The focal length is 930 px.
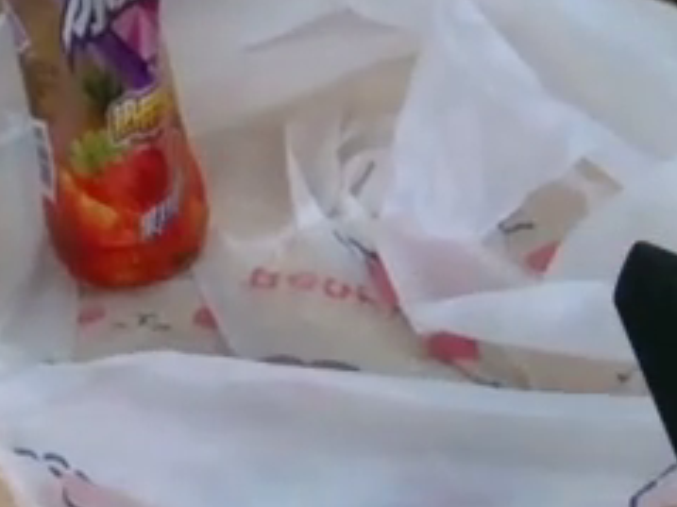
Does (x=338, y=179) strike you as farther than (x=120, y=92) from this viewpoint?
Yes

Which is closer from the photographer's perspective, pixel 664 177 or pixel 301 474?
pixel 301 474

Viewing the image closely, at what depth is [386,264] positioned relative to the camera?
1.072 feet

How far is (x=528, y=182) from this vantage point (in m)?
0.318

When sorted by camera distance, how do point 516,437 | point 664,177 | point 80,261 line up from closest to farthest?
point 516,437 → point 664,177 → point 80,261

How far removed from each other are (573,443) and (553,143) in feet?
0.396

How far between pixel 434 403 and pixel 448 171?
11.9 cm

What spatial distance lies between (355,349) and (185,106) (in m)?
0.150

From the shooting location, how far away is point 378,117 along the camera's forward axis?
40.8 cm

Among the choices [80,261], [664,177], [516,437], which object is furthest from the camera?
[80,261]

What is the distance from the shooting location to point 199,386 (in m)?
0.236

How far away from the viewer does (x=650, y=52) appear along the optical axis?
1.098 ft

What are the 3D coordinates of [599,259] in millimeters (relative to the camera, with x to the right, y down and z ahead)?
(79, 3, 304)

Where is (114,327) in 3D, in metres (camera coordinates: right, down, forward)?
(-0.082, 0.027, 0.331)

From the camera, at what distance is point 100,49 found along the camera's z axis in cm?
30.4

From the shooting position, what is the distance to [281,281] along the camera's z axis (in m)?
0.351

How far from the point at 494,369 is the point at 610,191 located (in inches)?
2.71

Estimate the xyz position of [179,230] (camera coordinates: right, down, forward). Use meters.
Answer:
(-0.061, -0.008, 0.351)

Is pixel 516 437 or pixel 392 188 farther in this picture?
pixel 392 188

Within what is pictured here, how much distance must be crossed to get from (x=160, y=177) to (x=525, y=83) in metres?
0.133

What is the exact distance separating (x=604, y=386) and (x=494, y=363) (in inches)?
1.40

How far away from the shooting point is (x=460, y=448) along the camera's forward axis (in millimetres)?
233

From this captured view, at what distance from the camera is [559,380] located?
11.45 inches
